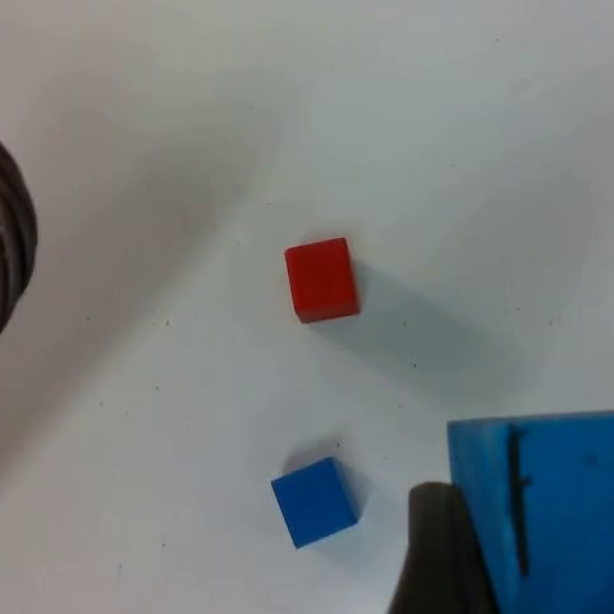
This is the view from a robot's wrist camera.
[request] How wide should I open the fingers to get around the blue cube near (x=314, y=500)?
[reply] 3.0 cm
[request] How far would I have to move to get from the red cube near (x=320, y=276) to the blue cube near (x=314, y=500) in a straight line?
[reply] 9.8 cm
